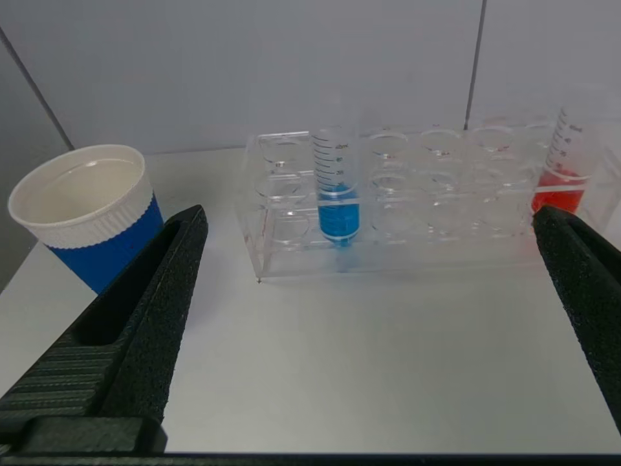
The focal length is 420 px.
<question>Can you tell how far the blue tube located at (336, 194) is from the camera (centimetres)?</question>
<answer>26.1 centimetres</answer>
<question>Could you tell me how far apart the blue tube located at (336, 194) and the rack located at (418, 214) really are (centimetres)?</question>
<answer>9.1 centimetres</answer>
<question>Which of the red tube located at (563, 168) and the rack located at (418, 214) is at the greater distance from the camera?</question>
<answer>The rack</answer>
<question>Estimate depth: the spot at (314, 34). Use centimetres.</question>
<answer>37.2 centimetres</answer>
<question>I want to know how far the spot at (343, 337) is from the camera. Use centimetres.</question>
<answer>28.4 centimetres</answer>
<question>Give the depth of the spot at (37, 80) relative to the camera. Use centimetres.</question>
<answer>42.6 centimetres</answer>
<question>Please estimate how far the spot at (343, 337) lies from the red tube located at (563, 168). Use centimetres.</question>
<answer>17.8 centimetres</answer>
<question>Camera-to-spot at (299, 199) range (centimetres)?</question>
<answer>34.1 centimetres</answer>
